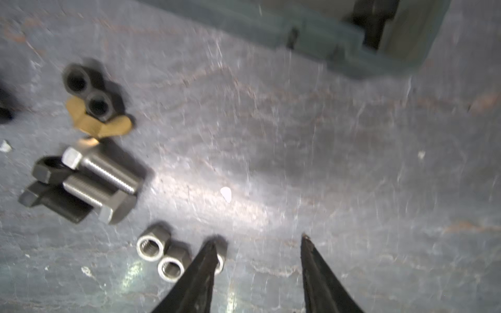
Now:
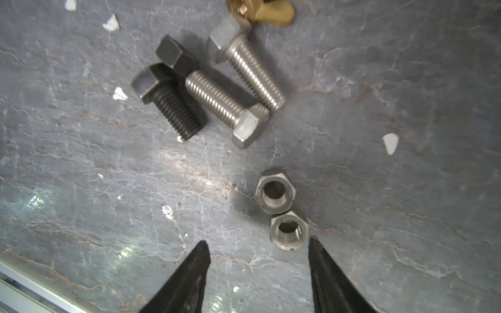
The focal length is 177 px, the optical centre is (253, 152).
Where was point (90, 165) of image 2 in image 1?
[17, 249]
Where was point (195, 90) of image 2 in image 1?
[72, 190]
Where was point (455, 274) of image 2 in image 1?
[297, 272]
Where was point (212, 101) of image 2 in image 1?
[85, 195]
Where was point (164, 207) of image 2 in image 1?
[83, 268]
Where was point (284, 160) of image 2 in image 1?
[158, 218]
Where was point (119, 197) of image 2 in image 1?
[46, 268]
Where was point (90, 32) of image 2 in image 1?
out of view
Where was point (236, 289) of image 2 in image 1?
out of view
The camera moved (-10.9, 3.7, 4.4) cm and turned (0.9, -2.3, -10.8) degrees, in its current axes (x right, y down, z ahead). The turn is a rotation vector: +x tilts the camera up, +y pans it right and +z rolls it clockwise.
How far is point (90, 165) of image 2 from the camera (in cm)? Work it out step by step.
In image 1: (17, 249)
Lens distortion: small, but non-square pixels can throw off triangulation
Estimated depth ~ 13.3 cm
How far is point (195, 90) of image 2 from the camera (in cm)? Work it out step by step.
In image 1: (72, 190)
Lens distortion: small
With the camera's turn undone = (72, 190) rotated by (-0.9, 2.3, 10.8) degrees = (82, 159)
Shift in x = 82 - 195 = -113 px
Pixels from centre = 82 - 253 = -171 px
Depth = (focal length * move right - pixels from centre * move ahead) / shift = (177 * (-10.9) - (-171) * 4.4) / (-113) = (-1929.3 - (-752.4)) / (-113) = -1176.9 / (-113) = 10.4 cm
